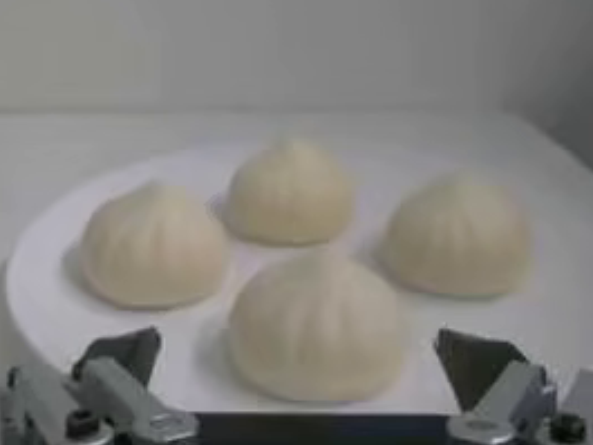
Of the point at <303, 48> and the point at <493, 327>, nearest the camera position is the point at <493, 327>.
Of the point at <262, 282> and the point at <560, 220>, the one with the larger depth is the point at <560, 220>.
The distance from the camera to the point at <365, 65> is 72.3cm.
The distance from the camera to the point at <374, 90> is 73.5cm.
Along the camera's viewing axis, the point at <61, 354> is 30.5cm out.
Between the point at <262, 282> and the point at <493, 327>, the distance is 12.1cm.
